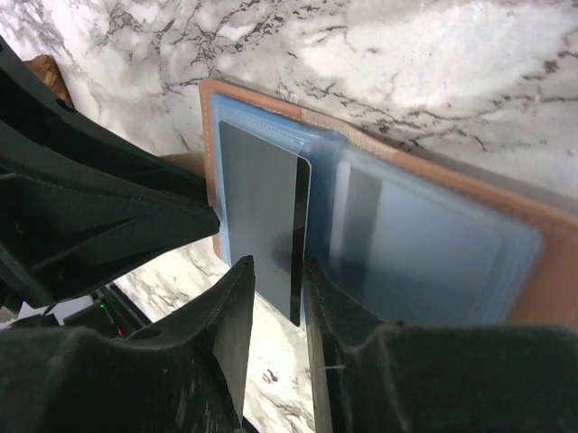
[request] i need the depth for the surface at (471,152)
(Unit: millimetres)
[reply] 96 millimetres
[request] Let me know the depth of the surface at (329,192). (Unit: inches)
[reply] 5.1 inches
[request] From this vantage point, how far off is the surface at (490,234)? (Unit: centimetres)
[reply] 9.5 centimetres
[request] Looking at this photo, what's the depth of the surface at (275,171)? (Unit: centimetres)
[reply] 14.3 centimetres
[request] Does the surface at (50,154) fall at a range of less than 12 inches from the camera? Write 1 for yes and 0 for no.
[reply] 1
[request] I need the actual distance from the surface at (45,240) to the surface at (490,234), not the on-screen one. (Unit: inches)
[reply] 6.3 inches
